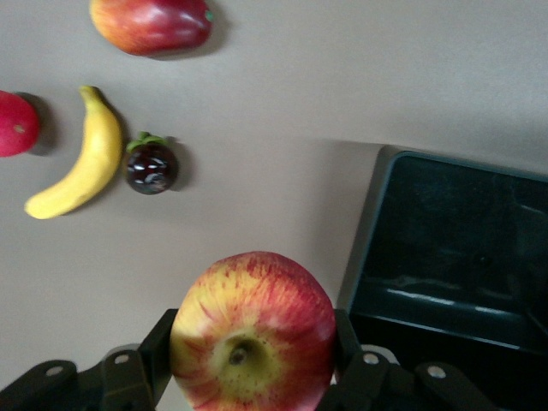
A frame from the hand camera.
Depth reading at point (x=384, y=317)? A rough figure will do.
437 millimeters.
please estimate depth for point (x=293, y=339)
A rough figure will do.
120 millimeters.
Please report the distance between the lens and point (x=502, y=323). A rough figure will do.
416 millimeters.
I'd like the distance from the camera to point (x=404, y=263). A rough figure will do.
407 millimeters.
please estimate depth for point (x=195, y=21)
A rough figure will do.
310 millimeters.
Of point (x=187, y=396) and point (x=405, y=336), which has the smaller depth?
Point (x=187, y=396).
